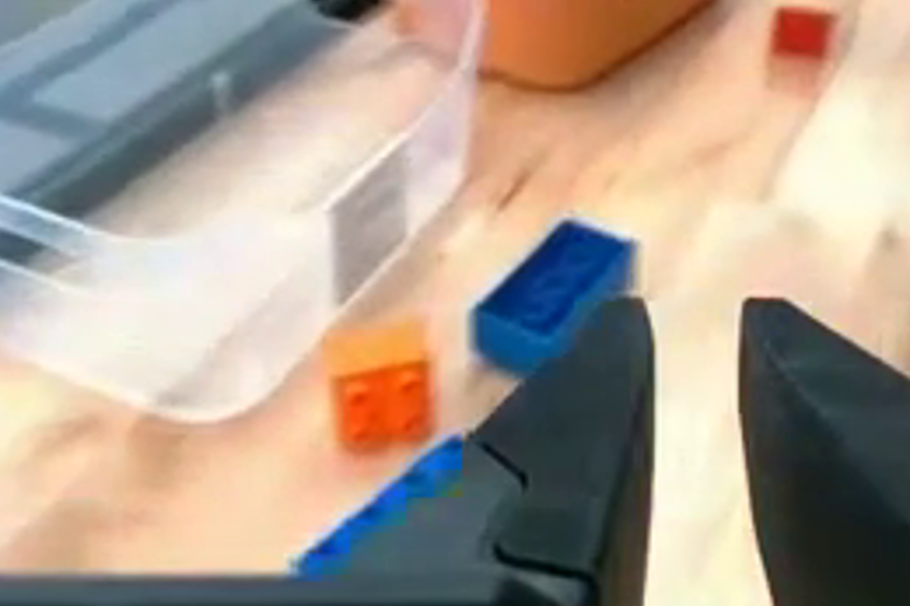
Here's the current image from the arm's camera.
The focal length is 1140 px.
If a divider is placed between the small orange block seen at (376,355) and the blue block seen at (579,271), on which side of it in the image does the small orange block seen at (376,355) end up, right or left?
left

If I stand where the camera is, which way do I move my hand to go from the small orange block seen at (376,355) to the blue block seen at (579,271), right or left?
right

